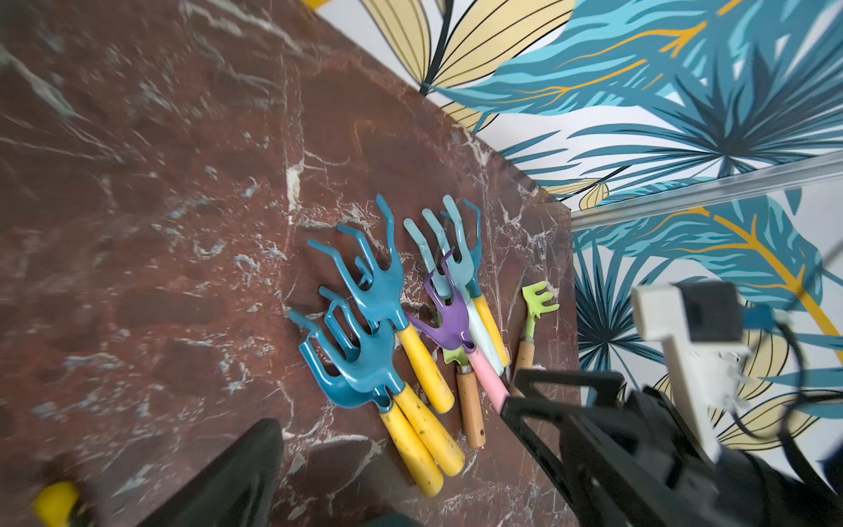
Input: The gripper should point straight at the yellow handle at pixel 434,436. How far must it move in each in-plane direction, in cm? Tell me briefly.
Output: Shift it 1.4 cm right and 17.9 cm down.
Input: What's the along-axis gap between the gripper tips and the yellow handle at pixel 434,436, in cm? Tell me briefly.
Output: 12.0 cm from the fingertips.
